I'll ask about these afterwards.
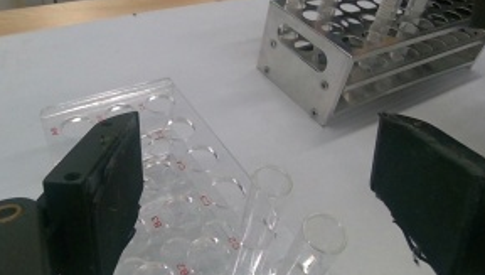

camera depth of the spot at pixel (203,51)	39.1 centimeters.
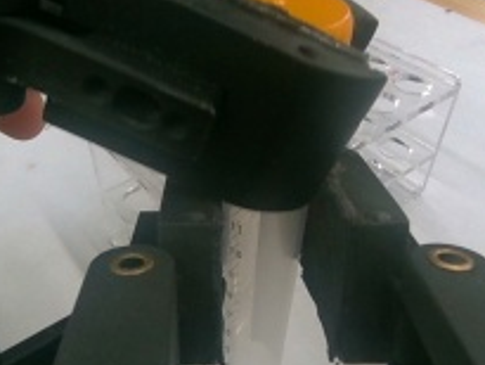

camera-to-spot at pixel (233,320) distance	10.3 centimeters.
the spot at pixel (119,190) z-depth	23.2 centimeters.
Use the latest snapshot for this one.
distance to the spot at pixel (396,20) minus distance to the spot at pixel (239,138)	38.1 centimeters.
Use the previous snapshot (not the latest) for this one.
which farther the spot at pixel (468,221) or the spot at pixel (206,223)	The spot at pixel (206,223).
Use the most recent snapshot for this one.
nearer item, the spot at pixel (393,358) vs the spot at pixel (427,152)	The spot at pixel (393,358).
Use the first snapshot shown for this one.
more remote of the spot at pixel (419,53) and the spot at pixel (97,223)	The spot at pixel (419,53).
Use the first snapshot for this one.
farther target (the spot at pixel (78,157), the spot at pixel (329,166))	The spot at pixel (329,166).
